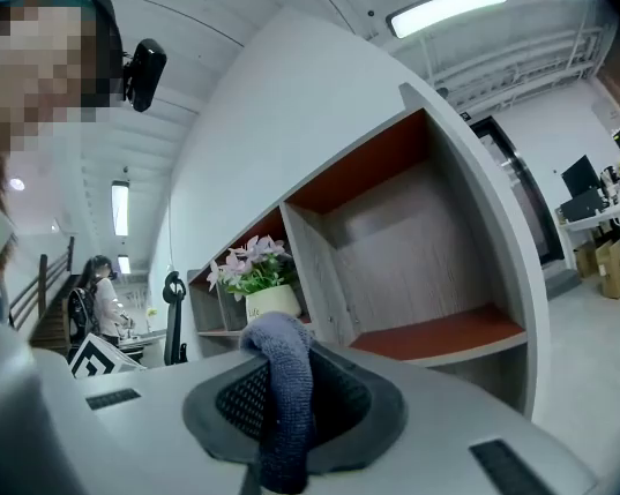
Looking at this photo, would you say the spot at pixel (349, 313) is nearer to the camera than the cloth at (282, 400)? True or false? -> false
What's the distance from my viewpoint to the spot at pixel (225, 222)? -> approx. 0.694 metres
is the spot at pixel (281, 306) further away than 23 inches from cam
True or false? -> false
